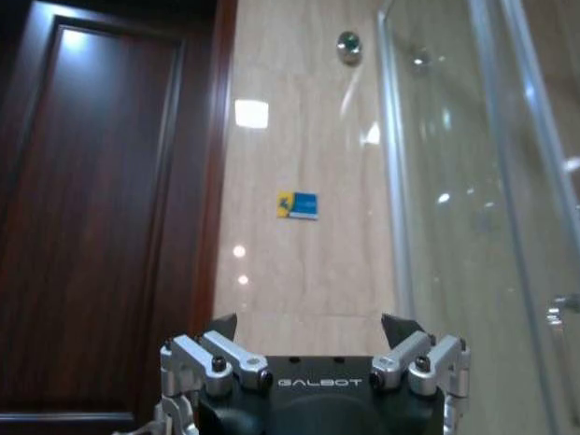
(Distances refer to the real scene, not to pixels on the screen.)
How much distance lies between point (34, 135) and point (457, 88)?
1.25 metres

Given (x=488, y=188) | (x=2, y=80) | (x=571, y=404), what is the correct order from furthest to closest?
(x=2, y=80)
(x=488, y=188)
(x=571, y=404)

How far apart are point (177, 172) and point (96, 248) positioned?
0.948 feet

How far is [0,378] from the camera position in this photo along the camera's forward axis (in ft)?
2.58

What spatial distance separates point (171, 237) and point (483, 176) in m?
0.84

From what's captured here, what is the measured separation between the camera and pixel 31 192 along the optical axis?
92.3 cm

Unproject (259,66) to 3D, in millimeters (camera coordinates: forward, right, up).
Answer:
(1021, -102, 378)

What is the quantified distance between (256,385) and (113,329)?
880 mm

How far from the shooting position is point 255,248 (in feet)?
2.82

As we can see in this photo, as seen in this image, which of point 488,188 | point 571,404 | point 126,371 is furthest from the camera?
point 126,371

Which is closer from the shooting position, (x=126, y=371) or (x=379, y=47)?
(x=126, y=371)

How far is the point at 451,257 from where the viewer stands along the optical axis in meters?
0.73

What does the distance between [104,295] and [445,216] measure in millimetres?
949

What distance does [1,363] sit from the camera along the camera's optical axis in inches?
31.39

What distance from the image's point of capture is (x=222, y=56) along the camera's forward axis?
3.281 feet

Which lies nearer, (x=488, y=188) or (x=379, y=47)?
(x=488, y=188)

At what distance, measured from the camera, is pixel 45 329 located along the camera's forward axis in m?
0.83

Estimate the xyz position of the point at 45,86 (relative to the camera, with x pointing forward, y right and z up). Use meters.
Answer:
(1.015, -0.810, 0.326)

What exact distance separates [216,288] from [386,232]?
0.51 metres

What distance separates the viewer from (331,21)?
3.662ft

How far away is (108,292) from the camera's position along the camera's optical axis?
0.87 metres

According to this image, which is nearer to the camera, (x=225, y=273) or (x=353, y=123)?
(x=225, y=273)

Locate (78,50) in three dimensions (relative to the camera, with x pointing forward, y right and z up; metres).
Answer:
(1.068, -0.736, 0.436)
